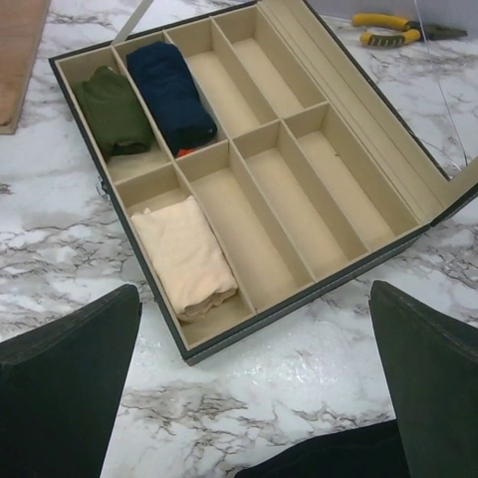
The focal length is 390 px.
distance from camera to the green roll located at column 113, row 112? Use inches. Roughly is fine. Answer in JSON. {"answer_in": 15}
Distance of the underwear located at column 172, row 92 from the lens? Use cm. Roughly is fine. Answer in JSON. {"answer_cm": 39}
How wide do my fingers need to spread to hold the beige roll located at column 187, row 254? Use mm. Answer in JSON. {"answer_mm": 56}
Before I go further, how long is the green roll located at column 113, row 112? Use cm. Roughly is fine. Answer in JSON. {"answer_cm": 10}
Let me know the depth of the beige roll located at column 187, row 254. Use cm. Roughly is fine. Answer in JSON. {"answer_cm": 32}
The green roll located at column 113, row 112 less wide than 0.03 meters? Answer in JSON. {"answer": false}
